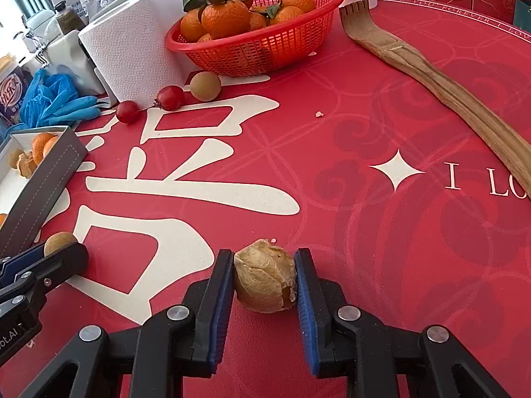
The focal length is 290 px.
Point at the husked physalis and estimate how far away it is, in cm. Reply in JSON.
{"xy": [265, 275], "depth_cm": 9.9}
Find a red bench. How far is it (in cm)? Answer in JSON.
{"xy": [357, 143], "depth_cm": 16.4}
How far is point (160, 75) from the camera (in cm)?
24.4
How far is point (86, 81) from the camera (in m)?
0.30
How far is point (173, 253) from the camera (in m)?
0.15
